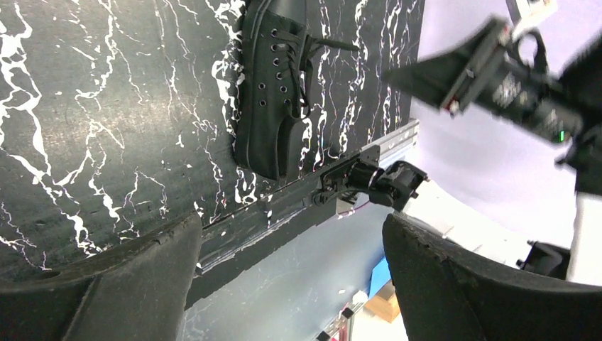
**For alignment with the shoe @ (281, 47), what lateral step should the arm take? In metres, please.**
left 0.015

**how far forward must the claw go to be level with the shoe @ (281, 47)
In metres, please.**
0.268

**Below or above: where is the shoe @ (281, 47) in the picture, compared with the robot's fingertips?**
above

